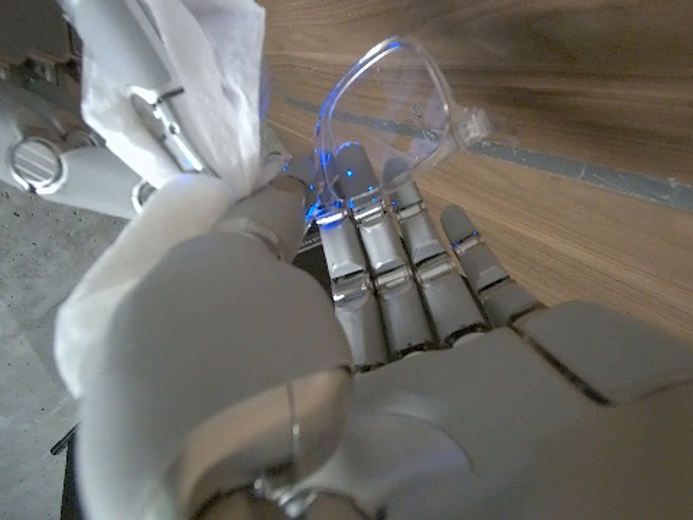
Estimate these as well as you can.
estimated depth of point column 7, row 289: 750 mm
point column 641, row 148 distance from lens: 205 mm
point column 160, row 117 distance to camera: 97 mm
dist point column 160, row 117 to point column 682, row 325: 393 mm
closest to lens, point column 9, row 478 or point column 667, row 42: Point column 667, row 42
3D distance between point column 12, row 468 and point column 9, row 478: 30 mm
